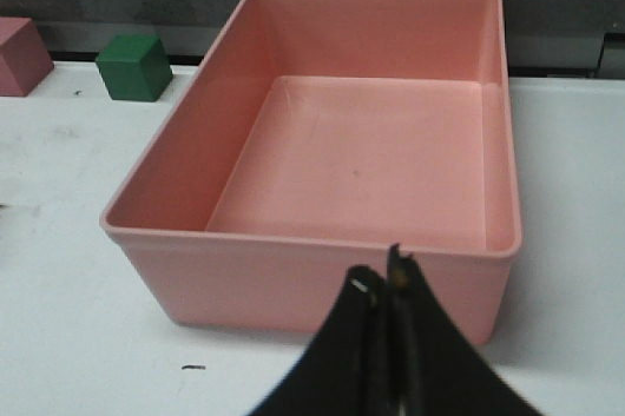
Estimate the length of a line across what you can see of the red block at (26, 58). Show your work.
True span ≈ 8.1 cm
Edges: (26, 18), (26, 94)
Span in the image = 94 - 18 = 76 px
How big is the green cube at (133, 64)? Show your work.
True span ≈ 6.7 cm
Edges: (133, 34), (133, 99)
Span in the image = 99 - 34 = 65 px
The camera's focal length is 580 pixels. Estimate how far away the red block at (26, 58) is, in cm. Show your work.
Depth = focal length × true span / span in the image = 580 × 8.1 / 76 = 61.8 cm
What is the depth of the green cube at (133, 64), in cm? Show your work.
Depth = focal length × true span / span in the image = 580 × 6.7 / 65 = 59.8 cm
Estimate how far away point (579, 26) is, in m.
0.561
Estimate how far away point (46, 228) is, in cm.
47.7
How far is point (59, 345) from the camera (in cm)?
39.4
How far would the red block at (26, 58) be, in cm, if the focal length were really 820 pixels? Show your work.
Depth = focal length × true span / span in the image = 820 × 8.1 / 76 = 87.4 cm
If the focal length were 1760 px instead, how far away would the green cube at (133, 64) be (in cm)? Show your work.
Depth = focal length × true span / span in the image = 1760 × 6.7 / 65 = 181.4 cm
